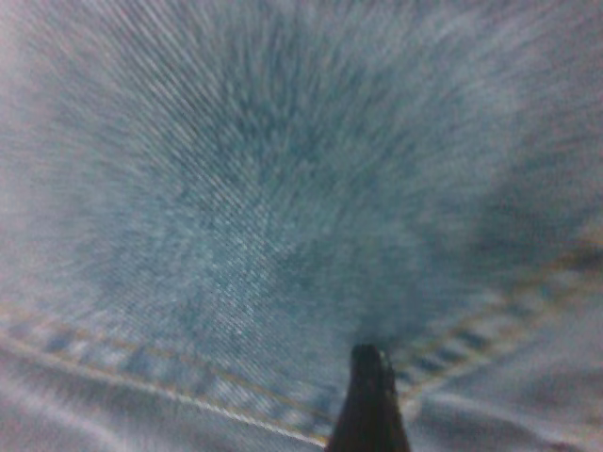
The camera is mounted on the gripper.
Question: camera to pixel (163,142) distance pls
Reply in plain English.
Answer: Somewhere near 113 mm.

Question: Is pixel (122,100) more distant from the camera than 50 mm?
Answer: yes

Question: Pixel (200,149) — depth? Reply in plain English.
Answer: Its depth is about 113 mm.

